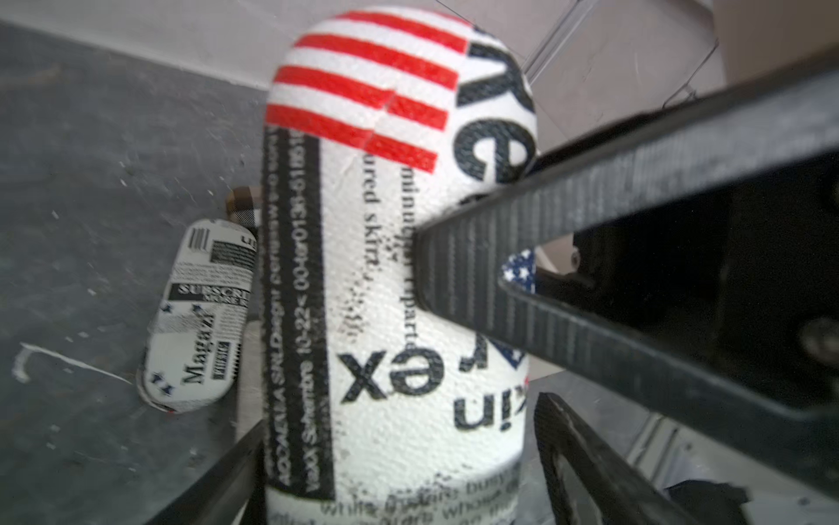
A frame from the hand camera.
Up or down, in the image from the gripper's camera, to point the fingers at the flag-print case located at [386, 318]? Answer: up
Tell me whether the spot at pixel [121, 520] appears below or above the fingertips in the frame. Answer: below
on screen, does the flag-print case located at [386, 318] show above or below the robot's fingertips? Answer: above
